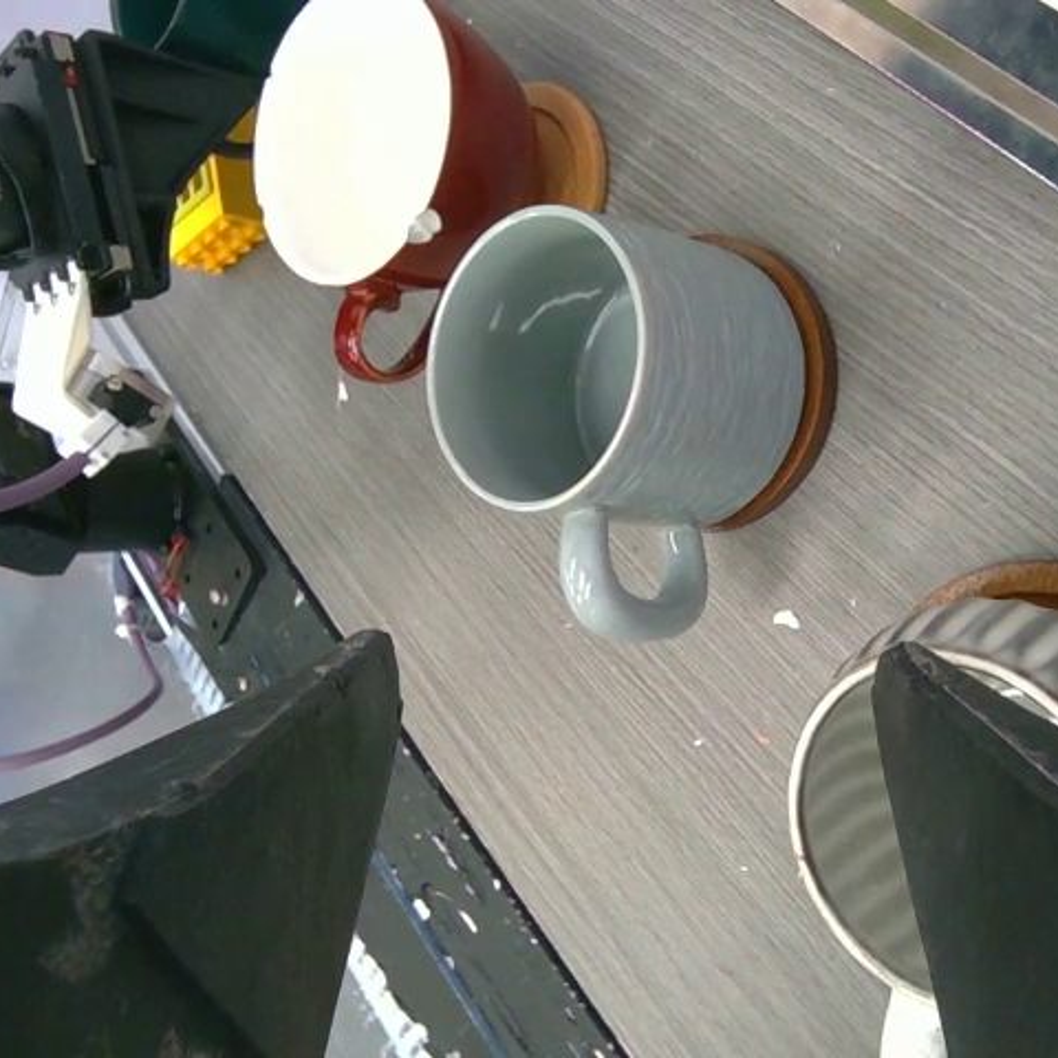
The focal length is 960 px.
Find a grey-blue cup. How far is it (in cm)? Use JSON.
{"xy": [616, 340], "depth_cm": 37.3}
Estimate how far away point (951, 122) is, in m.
0.303
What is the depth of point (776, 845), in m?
0.351
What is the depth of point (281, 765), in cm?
10.3
